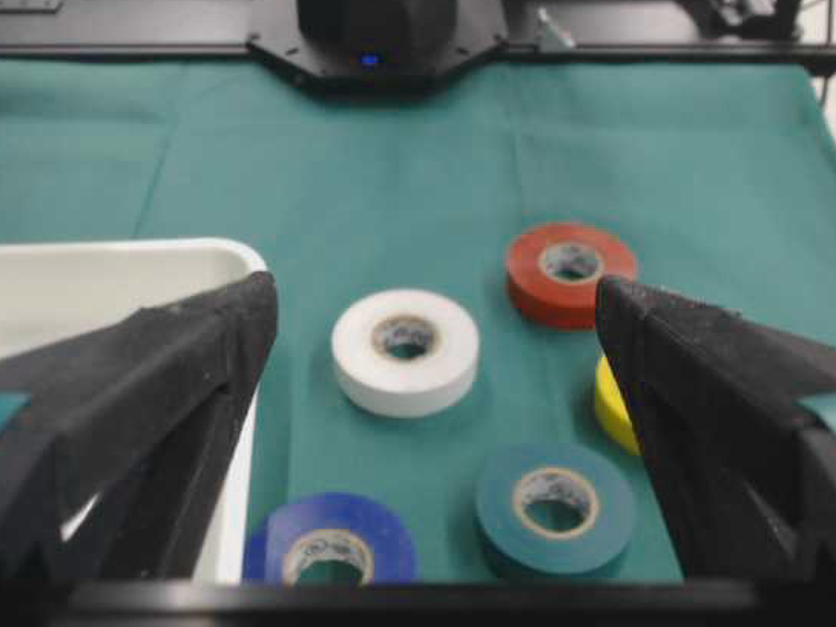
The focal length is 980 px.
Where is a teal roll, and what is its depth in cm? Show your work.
Position in the image: (525, 474)
Opposite edges: (477, 511), (635, 511)
Apparent span = 635 − 477 = 158 px
True span ≈ 7.0 cm
Depth = focal length × true span ÷ apparent span = 980 × 7.0 ÷ 158 = 43.4 cm
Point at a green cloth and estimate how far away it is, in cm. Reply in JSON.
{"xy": [712, 166], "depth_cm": 67.6}
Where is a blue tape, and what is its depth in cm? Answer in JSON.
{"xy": [350, 528], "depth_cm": 42.0}
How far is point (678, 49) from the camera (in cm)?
78.7
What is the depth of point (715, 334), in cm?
12.3
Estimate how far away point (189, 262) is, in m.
0.52
